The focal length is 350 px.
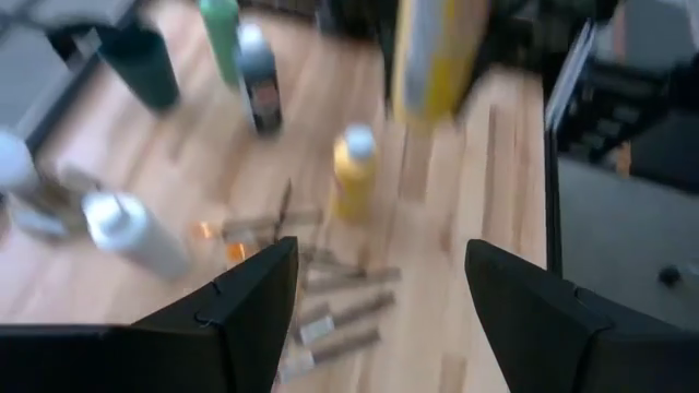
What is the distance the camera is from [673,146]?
5.497ft

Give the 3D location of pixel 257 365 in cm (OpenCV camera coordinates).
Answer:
(-2.0, 3.6, 7.6)

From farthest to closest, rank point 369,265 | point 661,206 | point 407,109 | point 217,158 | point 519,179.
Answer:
point 661,206
point 519,179
point 217,158
point 369,265
point 407,109

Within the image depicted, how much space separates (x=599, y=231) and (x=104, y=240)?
1710 millimetres

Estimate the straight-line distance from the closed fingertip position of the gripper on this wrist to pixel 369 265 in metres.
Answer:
0.36

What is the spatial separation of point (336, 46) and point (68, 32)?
1.372 ft

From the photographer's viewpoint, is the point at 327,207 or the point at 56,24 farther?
the point at 56,24

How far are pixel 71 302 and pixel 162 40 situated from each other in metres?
0.35

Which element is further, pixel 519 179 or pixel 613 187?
pixel 613 187

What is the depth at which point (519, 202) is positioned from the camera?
525 millimetres

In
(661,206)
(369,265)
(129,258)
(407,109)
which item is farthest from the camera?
(661,206)

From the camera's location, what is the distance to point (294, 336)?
1.372 ft

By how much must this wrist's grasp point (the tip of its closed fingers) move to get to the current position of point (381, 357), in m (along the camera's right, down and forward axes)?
(0.025, 0.169, 0.309)

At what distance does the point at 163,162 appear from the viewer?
49.8 centimetres

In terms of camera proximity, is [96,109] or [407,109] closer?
[407,109]

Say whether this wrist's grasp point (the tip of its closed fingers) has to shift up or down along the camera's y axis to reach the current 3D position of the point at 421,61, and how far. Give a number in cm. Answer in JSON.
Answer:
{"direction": "up", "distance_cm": 10.5}

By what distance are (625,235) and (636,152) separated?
44.8 centimetres

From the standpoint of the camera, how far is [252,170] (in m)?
0.51

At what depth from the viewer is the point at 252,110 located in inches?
18.72

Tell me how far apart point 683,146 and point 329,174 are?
2.01m

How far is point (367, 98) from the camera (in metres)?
0.58

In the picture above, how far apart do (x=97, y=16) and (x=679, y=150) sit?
2263 mm

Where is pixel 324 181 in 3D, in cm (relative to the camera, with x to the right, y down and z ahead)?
(-3.9, -2.6, 51.0)

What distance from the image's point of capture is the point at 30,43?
1.784 ft

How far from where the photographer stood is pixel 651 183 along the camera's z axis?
1.60 m

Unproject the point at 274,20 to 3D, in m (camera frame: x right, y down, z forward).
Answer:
(-0.140, -0.325, 0.637)

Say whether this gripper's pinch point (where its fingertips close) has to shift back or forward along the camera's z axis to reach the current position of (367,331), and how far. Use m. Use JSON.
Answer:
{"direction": "forward", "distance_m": 0.320}
